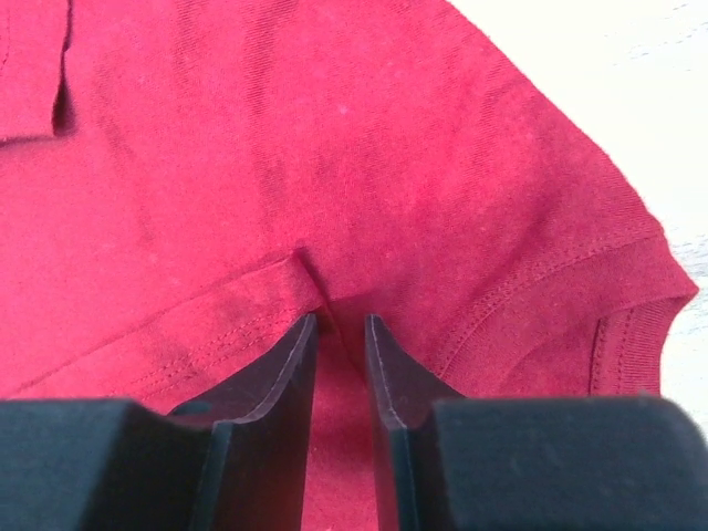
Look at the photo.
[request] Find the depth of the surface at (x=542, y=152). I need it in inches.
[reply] 5.4
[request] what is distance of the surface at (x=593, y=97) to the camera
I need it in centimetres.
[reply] 13.3
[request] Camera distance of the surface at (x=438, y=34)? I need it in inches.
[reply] 5.3
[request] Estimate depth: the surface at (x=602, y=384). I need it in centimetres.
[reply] 14.5
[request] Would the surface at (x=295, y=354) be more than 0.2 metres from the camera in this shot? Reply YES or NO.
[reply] NO
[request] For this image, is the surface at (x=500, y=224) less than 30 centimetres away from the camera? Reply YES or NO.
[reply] YES
